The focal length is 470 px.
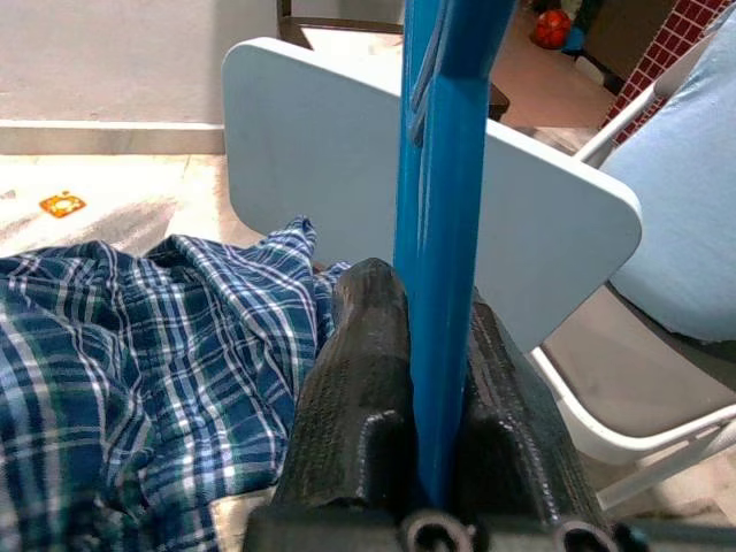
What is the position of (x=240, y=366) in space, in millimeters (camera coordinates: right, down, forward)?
(-47, 36, 174)

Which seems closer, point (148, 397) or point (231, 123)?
point (148, 397)

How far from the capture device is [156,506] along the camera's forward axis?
0.136 meters

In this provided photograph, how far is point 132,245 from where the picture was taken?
1.041 meters

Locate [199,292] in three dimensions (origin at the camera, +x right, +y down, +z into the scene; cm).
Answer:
(-7.8, 1.0, 21.8)

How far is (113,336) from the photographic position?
189mm

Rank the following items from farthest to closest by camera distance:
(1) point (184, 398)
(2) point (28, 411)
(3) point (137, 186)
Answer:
(3) point (137, 186) → (1) point (184, 398) → (2) point (28, 411)

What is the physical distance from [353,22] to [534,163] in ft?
2.866

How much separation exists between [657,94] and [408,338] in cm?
79.7

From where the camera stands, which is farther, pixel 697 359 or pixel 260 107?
pixel 697 359

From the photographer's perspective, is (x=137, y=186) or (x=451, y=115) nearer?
(x=451, y=115)

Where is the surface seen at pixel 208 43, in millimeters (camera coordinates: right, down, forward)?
(-380, -543, 1121)

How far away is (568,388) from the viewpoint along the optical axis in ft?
1.640

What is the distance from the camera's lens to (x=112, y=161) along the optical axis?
121.0 cm

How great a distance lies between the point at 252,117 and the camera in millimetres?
435

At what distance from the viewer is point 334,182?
0.428 m

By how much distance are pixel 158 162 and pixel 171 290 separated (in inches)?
45.64

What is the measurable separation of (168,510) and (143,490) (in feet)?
0.034

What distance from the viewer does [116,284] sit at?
8.63 inches

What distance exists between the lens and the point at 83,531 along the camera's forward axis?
12.7cm

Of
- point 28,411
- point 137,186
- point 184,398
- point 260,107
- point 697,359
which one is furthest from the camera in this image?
point 137,186

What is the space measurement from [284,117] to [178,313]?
0.857 feet

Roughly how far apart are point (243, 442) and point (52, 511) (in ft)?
0.168
